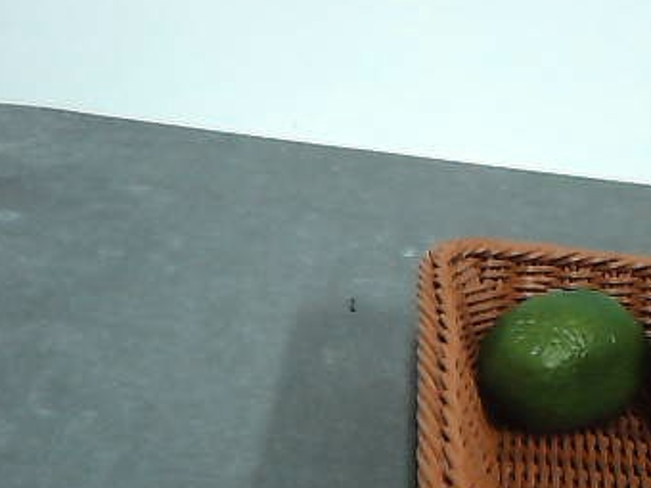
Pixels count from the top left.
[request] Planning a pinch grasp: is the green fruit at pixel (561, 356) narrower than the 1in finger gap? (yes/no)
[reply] no
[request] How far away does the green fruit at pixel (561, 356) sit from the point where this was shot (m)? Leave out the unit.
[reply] 0.341
